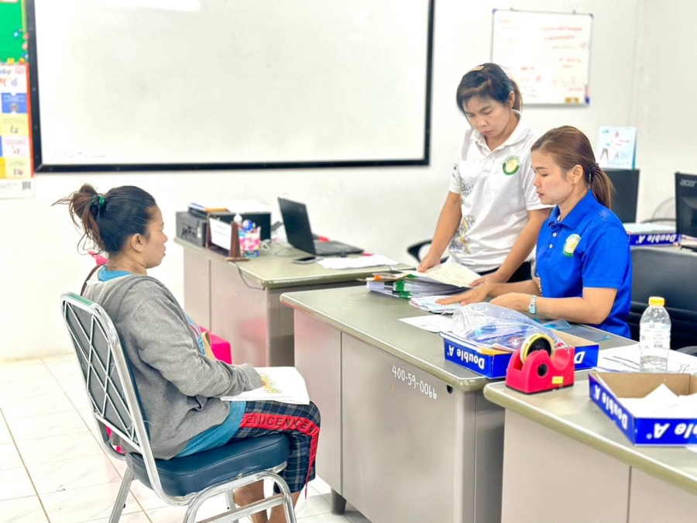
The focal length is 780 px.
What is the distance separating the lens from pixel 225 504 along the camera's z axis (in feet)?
9.13

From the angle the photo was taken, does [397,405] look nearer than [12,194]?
Yes

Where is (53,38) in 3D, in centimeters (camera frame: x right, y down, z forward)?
(-159, -120, 422)

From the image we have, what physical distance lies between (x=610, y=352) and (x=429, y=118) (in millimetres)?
3379

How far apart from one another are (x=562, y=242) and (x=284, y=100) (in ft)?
9.24

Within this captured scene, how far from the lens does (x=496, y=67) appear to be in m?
2.76

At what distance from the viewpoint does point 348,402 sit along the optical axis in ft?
8.09

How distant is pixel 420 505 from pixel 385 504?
210 mm

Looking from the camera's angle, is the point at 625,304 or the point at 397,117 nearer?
the point at 625,304

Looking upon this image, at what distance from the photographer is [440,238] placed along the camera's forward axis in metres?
3.19

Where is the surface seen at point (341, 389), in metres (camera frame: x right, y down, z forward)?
(-0.02, 0.41, 2.50)

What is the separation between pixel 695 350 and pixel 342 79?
302cm

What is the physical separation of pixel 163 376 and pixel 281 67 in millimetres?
3174

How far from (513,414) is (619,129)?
2982 mm

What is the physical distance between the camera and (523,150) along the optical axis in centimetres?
282

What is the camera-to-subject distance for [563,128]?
2.28 metres

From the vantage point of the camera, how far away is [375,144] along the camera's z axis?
16.6 feet

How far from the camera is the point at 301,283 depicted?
3.09 m

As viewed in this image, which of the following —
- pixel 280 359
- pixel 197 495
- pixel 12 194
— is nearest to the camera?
pixel 197 495

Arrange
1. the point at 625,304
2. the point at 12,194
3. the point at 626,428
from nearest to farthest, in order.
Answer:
the point at 626,428, the point at 625,304, the point at 12,194

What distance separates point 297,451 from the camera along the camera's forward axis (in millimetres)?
2123

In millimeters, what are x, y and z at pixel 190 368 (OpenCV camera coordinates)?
(-373, 253, 1859)

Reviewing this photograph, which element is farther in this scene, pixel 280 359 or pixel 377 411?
pixel 280 359
